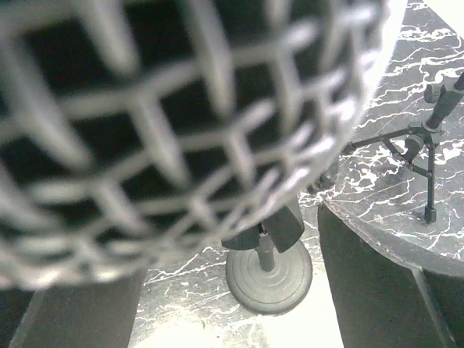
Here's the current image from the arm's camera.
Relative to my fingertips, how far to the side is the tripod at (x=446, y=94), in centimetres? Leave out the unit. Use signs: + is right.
22.2
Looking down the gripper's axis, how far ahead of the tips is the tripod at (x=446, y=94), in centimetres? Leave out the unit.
18.5
